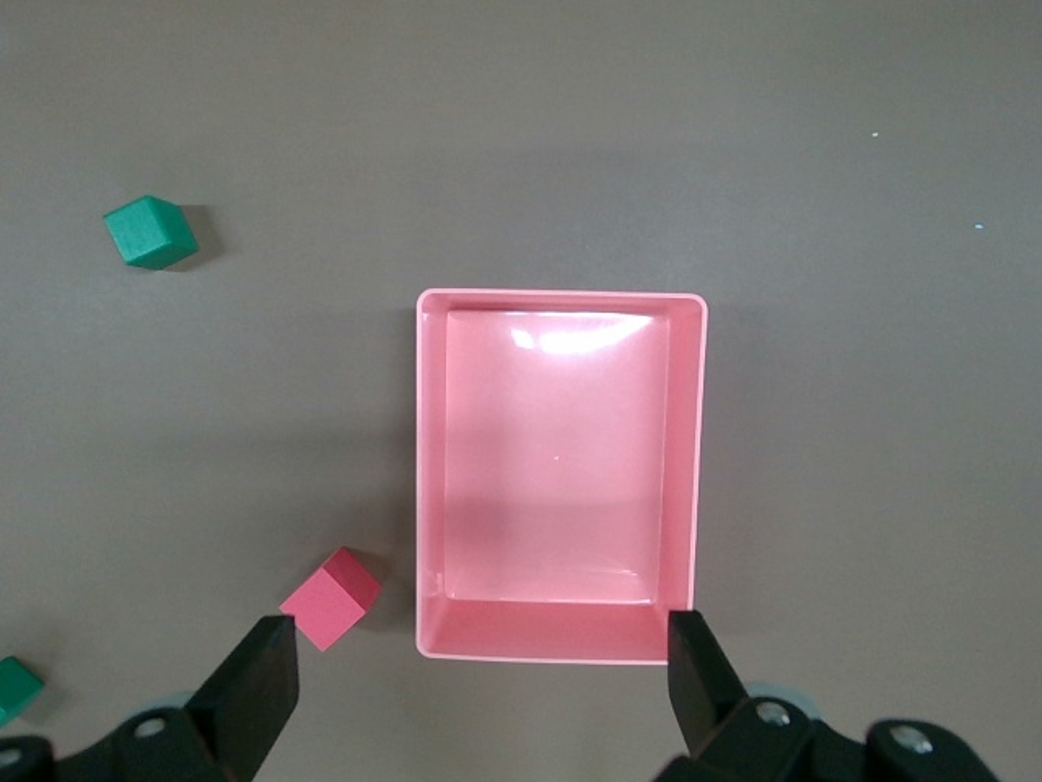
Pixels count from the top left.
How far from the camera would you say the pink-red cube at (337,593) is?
23.2 inches

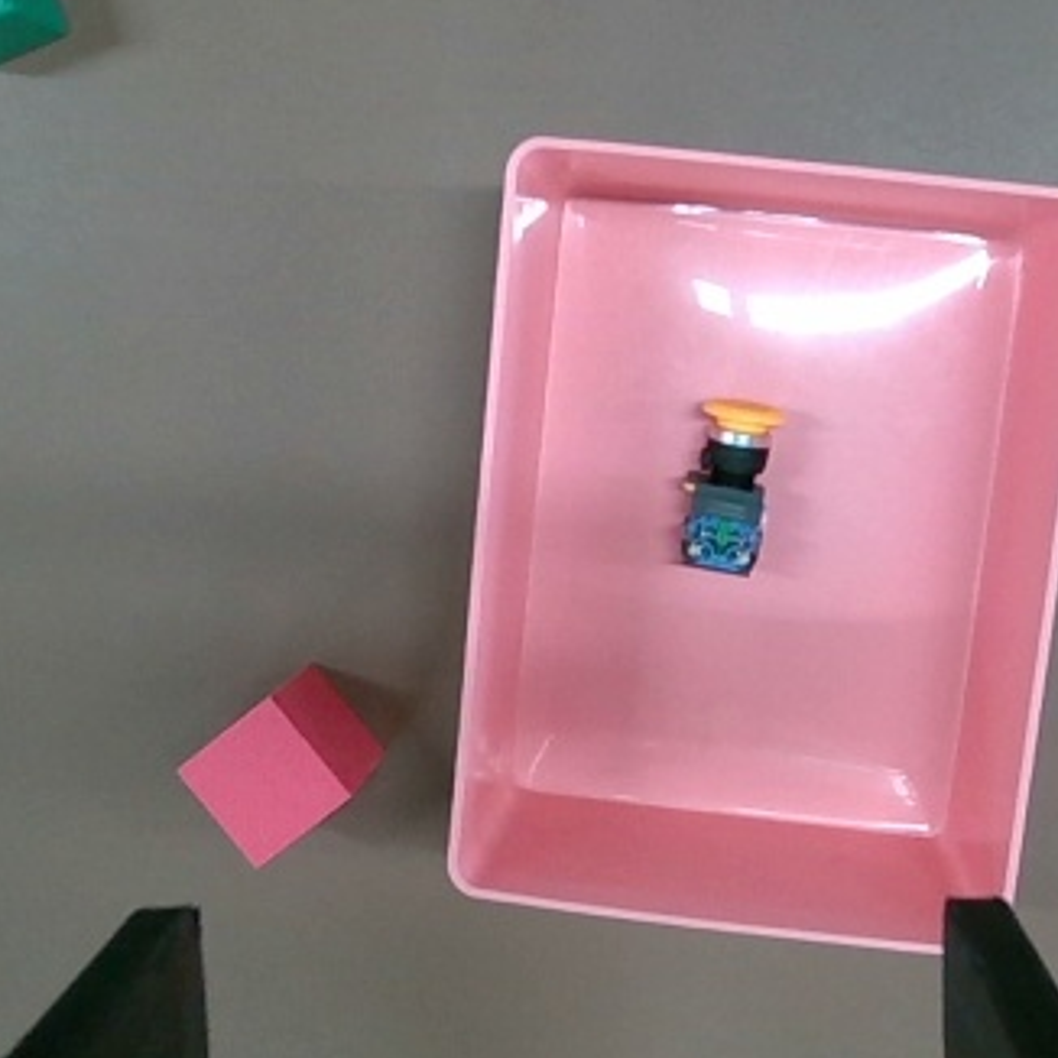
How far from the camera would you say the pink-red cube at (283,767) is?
22.8 inches

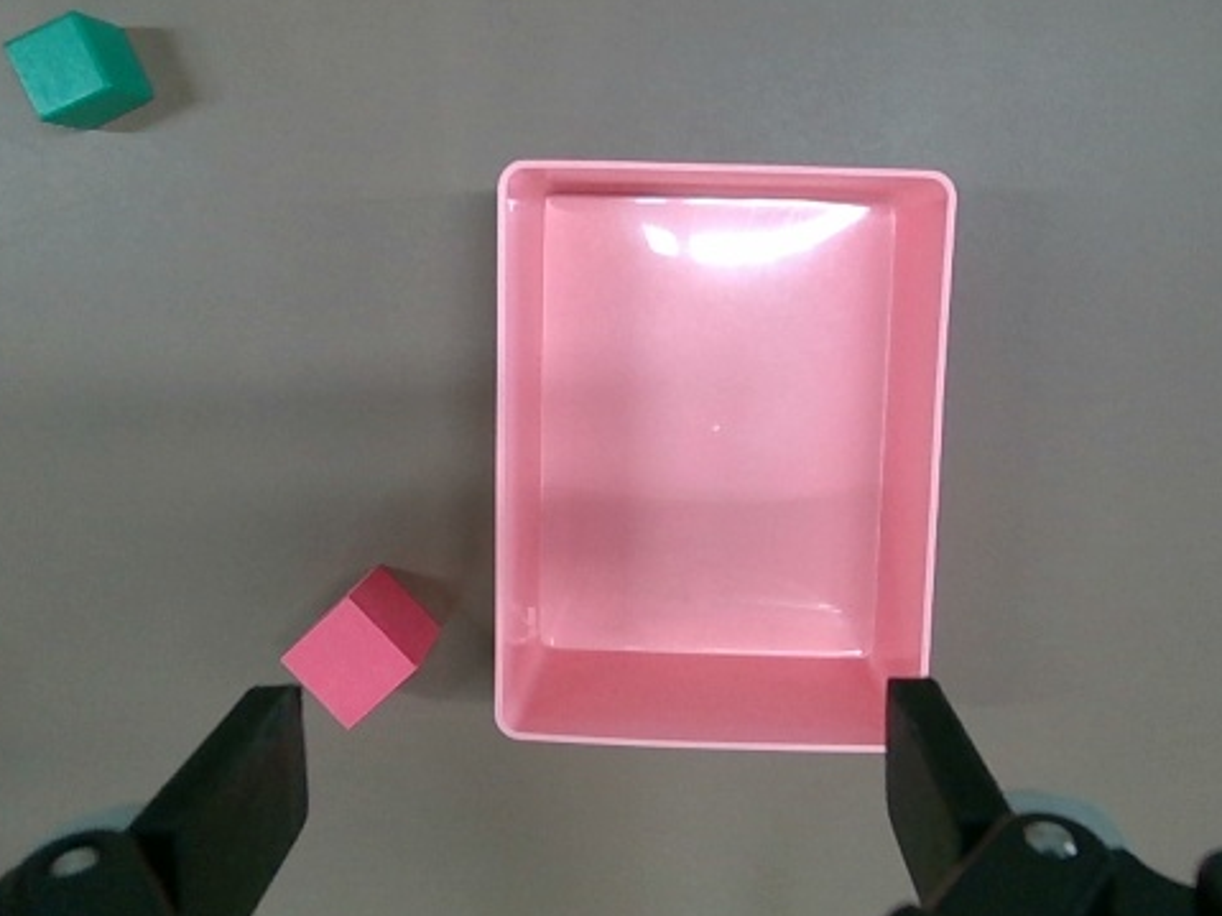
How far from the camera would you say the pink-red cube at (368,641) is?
23.2 inches

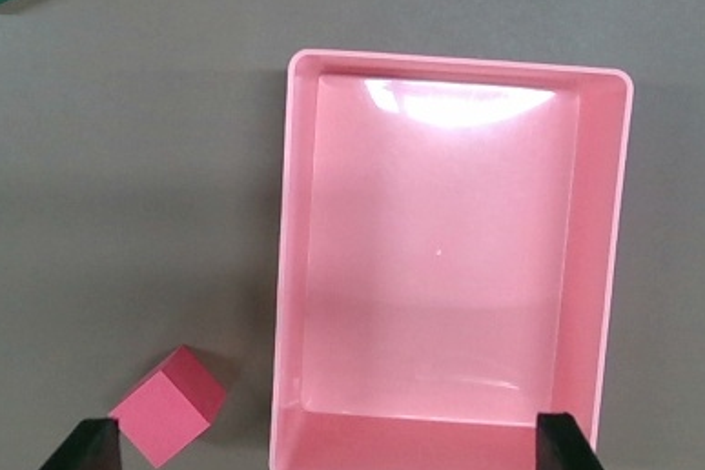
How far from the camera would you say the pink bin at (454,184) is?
23.5 inches

